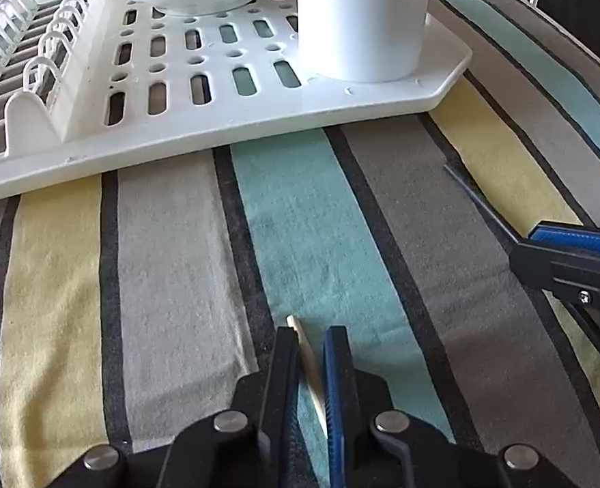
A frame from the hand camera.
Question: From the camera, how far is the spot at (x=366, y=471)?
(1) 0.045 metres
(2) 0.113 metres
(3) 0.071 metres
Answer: (3)

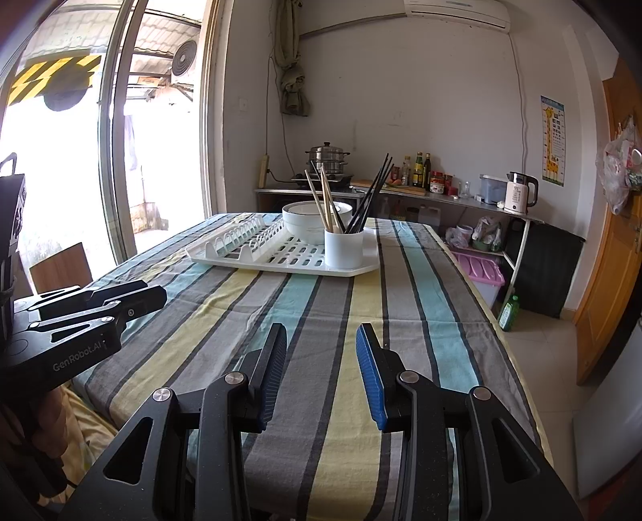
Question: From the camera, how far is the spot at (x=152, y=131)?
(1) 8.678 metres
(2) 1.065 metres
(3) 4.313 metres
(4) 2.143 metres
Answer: (4)

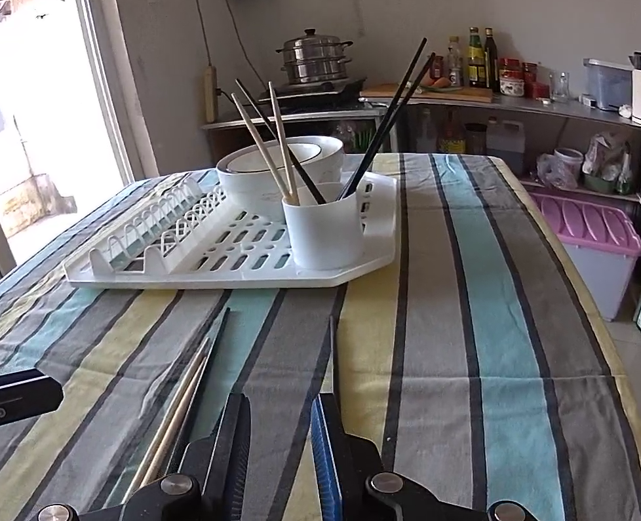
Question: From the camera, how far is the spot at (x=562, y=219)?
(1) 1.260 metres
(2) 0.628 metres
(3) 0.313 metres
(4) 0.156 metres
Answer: (1)

